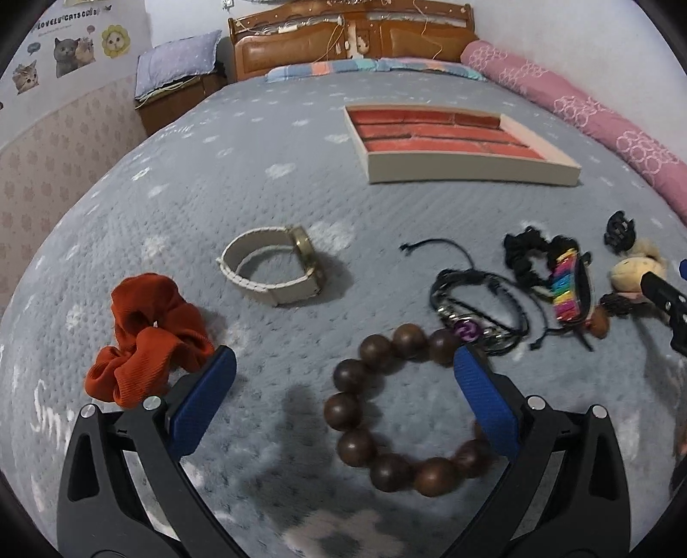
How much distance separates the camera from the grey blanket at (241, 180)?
29.8 cm
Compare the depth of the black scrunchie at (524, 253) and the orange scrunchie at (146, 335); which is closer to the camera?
The orange scrunchie
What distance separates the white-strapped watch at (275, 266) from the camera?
19.8 cm
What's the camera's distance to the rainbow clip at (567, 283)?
13.4 cm
